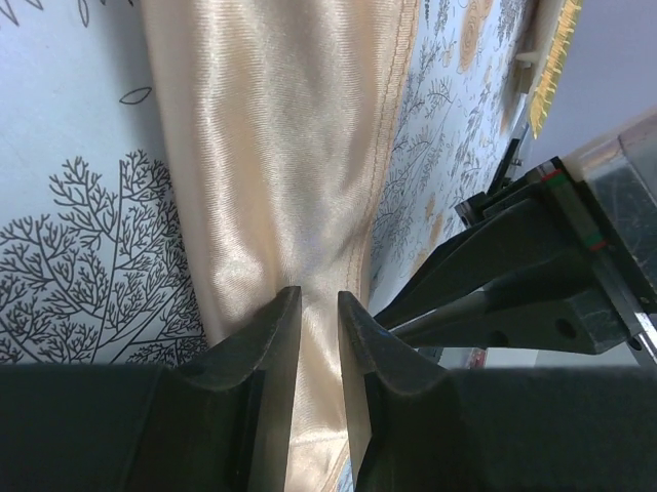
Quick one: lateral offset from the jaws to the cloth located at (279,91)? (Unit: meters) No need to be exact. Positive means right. -0.01
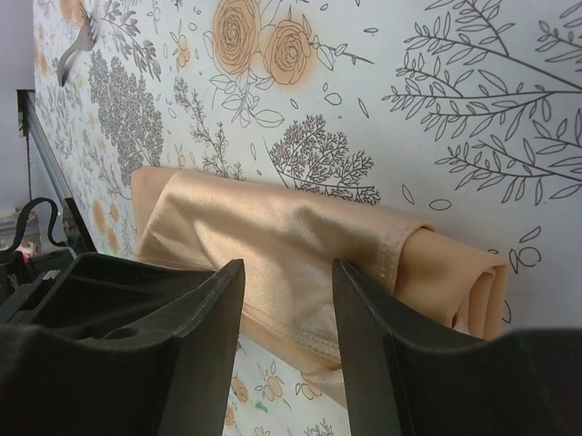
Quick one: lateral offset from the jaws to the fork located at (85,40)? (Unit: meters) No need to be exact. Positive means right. -0.19
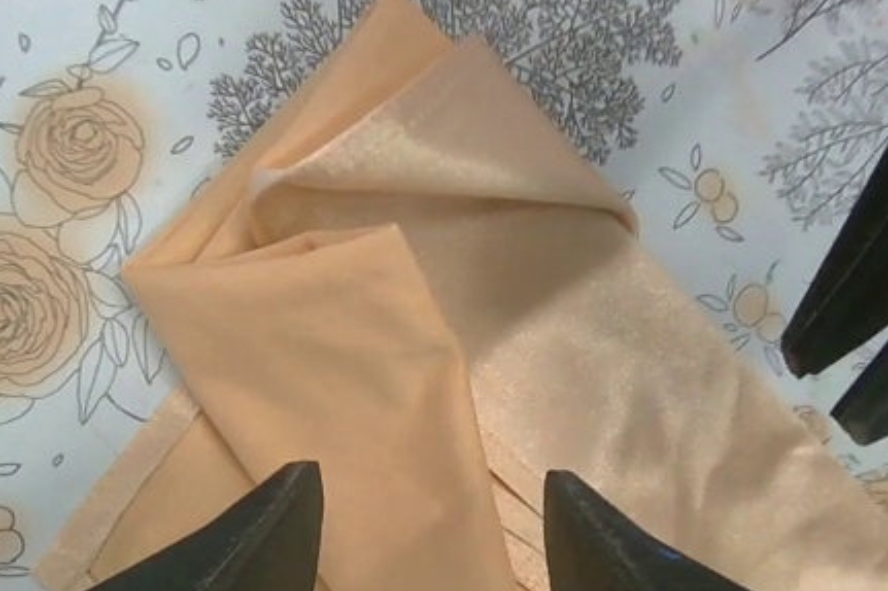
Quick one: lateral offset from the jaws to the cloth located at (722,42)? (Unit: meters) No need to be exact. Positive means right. 0.08
